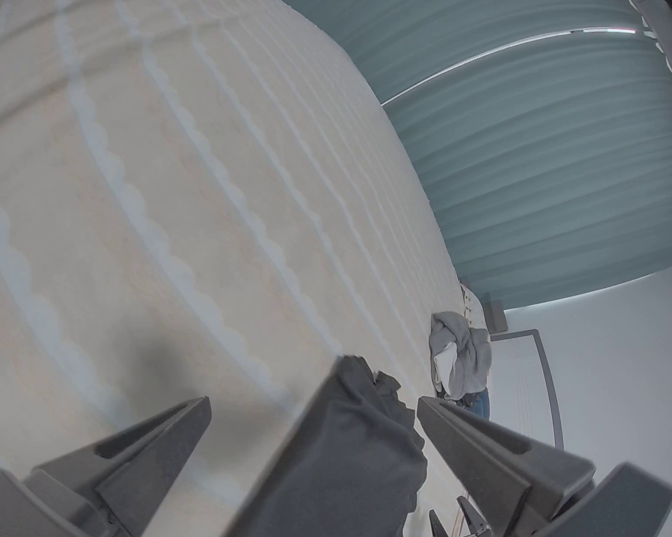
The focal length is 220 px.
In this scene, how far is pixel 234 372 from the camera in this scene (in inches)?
5.08

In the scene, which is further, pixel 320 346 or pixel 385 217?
pixel 385 217

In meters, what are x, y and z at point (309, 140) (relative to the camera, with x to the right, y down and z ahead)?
(-0.033, -0.180, 0.295)

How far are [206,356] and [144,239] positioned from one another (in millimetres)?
81

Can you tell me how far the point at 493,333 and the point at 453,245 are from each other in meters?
0.681

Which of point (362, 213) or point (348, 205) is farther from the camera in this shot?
point (362, 213)

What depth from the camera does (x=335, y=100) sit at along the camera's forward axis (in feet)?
1.478

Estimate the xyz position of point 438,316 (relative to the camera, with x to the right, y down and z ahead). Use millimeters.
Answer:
(265, 119, 550)

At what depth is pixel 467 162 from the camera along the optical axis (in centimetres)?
126.0

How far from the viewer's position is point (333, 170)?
323mm

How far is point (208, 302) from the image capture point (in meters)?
0.130

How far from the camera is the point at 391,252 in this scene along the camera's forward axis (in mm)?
423

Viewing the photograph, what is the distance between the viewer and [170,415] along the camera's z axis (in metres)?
0.057

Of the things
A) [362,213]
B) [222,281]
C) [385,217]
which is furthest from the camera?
[385,217]

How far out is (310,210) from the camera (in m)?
0.249

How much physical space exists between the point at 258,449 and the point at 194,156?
8.89 inches

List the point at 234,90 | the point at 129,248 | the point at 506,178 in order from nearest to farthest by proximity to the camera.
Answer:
the point at 129,248, the point at 234,90, the point at 506,178

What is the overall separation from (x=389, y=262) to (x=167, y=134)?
0.359 metres

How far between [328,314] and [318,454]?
0.130m

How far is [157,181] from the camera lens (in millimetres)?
120

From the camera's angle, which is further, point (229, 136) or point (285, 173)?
point (285, 173)

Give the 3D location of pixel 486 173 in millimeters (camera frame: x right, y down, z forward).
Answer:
(945, -607, 1237)

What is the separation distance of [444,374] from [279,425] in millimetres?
432
